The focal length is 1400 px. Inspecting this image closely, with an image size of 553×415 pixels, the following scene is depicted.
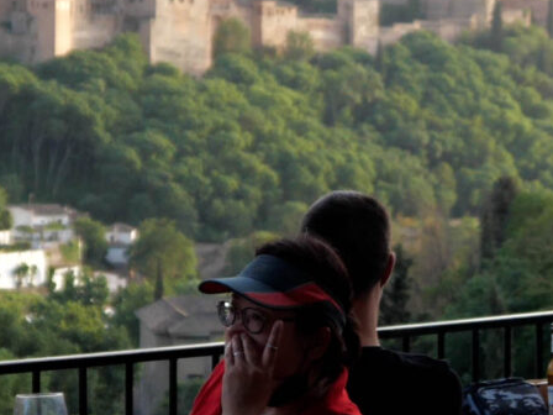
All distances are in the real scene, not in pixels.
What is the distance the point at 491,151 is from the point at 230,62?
14962 mm

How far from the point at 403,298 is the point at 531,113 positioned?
2508cm

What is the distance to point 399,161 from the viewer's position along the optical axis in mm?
58190

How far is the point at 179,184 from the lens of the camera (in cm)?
5560

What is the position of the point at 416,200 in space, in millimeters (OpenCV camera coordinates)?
(5591, -269, 55773)

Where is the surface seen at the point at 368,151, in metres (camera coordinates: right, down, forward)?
(3.90, -2.38, 59.31)

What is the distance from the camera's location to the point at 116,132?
58942mm

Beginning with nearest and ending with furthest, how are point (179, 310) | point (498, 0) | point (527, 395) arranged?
1. point (527, 395)
2. point (179, 310)
3. point (498, 0)

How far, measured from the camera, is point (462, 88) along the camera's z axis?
65.1 m

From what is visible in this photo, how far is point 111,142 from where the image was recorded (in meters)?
58.0

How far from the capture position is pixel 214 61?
7100cm

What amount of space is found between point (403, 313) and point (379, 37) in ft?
117

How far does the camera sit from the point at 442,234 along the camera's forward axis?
2099 inches

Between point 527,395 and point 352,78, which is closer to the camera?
point 527,395

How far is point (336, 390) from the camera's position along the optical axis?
1830mm

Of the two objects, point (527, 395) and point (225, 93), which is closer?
point (527, 395)

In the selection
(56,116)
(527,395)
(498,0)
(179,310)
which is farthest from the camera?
(498,0)

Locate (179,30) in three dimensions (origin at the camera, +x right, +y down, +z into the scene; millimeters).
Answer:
(-4880, -8953, 71231)

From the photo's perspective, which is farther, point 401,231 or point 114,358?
point 401,231

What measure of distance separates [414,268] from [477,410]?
158 ft

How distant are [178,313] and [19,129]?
14.7m

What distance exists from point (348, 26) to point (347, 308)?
73.0 meters

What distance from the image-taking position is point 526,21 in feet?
252
